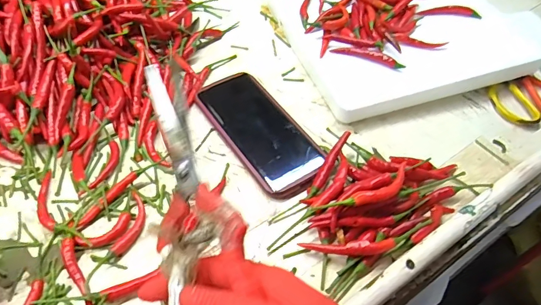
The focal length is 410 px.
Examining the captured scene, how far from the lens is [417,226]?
40.6 cm

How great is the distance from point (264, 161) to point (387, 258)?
15.3 cm

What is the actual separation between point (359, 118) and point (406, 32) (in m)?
0.184

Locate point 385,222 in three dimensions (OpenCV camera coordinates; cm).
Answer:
(10.7, 6.5, 38.9)

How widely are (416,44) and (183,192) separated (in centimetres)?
44.1

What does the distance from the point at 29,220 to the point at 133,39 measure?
250 millimetres

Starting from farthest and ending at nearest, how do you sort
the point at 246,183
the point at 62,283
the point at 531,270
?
the point at 531,270, the point at 246,183, the point at 62,283

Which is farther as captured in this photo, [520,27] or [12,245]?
[520,27]

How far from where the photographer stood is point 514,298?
125.4 cm

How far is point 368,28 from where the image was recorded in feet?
1.852

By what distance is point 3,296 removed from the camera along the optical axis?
343 mm

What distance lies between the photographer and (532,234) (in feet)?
3.885

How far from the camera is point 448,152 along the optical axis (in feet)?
1.598

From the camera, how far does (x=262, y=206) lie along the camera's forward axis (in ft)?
1.364

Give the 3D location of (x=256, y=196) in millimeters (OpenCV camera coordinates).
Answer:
(-15, 44, 422)

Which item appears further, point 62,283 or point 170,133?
point 62,283

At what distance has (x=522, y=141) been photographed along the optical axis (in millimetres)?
501

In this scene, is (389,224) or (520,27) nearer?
(389,224)

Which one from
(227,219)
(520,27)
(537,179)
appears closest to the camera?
(227,219)

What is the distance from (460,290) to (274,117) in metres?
1.126

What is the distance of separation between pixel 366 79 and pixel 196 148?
23.4 centimetres

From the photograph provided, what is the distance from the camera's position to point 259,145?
44.9 cm

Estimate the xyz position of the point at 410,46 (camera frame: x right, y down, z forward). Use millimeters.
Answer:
(189, -143, 555)
